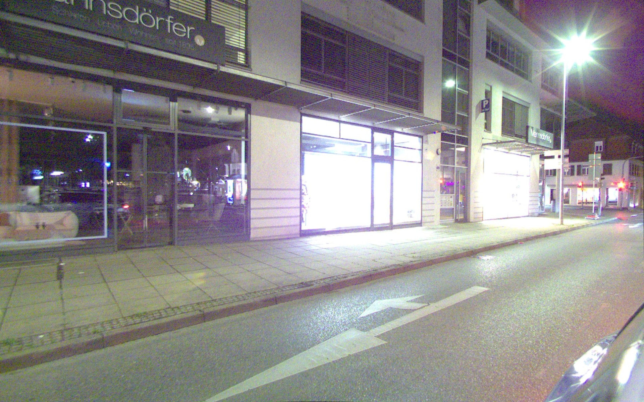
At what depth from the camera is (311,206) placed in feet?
34.1

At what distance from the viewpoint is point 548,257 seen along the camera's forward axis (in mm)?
7757

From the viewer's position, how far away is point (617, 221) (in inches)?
750

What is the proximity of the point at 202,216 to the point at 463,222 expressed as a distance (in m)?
11.2

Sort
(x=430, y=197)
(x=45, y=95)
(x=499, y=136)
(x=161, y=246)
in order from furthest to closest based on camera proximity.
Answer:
(x=499, y=136) > (x=430, y=197) > (x=45, y=95) > (x=161, y=246)

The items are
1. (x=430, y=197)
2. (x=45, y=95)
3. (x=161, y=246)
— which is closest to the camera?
(x=161, y=246)

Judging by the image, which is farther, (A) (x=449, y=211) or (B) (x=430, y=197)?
(A) (x=449, y=211)

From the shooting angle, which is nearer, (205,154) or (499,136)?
(205,154)

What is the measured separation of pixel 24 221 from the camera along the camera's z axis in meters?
8.27

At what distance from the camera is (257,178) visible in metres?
8.81

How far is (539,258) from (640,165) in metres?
50.0

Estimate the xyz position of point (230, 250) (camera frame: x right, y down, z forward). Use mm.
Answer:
(-1917, 1124, 7341)

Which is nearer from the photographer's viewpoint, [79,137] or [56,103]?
[56,103]

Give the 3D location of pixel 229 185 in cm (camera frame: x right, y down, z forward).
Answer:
(-312, -39, 1174)

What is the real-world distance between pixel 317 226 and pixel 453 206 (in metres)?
8.04

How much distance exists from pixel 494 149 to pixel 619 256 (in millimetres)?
12004

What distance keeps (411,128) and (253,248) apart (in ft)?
26.6

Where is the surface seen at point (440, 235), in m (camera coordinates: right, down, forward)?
(3.94, 1.18, 10.65)

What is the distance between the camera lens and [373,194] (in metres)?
11.6

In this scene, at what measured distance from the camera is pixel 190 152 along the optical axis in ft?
47.9

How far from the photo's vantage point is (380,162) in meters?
13.0

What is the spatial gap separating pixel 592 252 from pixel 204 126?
11130mm

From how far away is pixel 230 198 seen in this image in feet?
36.9
